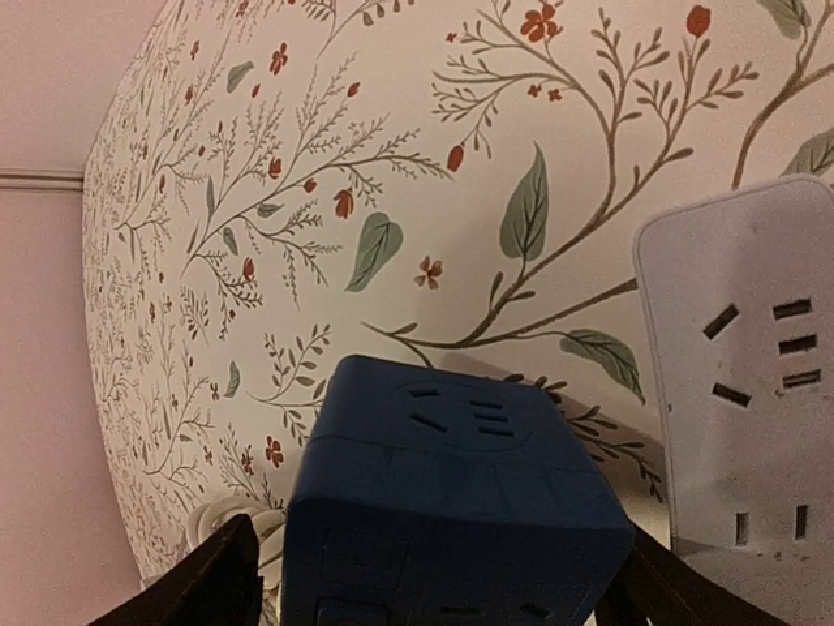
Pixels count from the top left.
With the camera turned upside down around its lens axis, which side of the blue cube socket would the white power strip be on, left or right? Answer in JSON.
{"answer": "left"}
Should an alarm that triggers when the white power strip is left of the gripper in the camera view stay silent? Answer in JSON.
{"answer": "yes"}
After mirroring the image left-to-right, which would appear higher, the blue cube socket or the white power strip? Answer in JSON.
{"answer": "the white power strip"}
